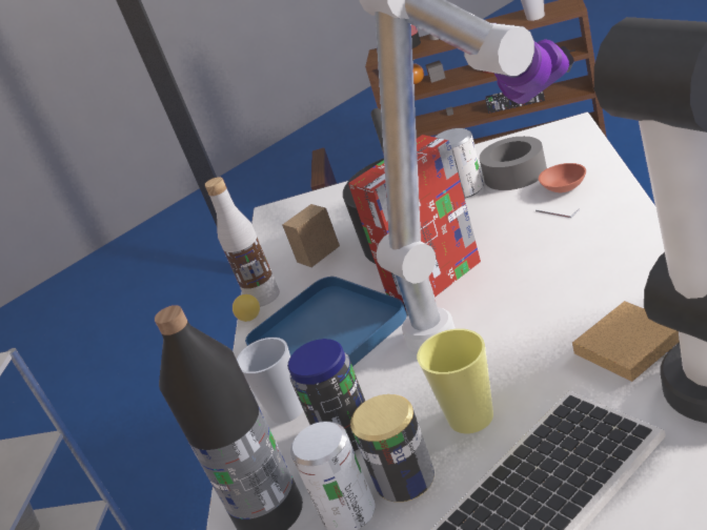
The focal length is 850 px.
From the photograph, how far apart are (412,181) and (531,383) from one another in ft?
0.992

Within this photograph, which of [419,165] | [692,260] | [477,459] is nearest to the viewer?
[692,260]

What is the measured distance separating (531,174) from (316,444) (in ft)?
2.509

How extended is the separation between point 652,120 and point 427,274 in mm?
432

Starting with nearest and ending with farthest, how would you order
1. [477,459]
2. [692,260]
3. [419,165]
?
[692,260] → [477,459] → [419,165]

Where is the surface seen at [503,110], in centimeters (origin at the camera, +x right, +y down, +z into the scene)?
(49.3, -50.7, 279.0)

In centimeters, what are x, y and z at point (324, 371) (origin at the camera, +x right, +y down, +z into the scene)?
(-3.5, 12.8, 101.6)

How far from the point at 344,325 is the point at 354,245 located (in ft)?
0.792

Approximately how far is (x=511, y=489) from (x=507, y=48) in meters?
0.498

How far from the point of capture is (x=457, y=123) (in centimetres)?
281.5

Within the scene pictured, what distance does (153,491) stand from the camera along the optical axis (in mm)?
2393

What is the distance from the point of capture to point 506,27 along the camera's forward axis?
0.974 meters

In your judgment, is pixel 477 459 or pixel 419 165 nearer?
pixel 477 459

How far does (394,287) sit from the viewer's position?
1.297 meters

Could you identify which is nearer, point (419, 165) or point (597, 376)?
point (597, 376)

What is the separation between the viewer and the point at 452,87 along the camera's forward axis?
2733 mm

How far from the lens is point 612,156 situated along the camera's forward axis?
151.5 cm

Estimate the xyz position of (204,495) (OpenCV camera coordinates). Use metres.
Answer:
(-0.407, 0.632, 2.317)

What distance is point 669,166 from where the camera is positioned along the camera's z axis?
802 mm

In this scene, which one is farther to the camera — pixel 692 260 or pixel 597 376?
pixel 597 376

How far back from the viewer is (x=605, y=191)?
142.4 centimetres

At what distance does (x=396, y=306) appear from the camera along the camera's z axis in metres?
1.317

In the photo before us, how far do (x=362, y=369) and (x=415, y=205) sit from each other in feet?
0.861
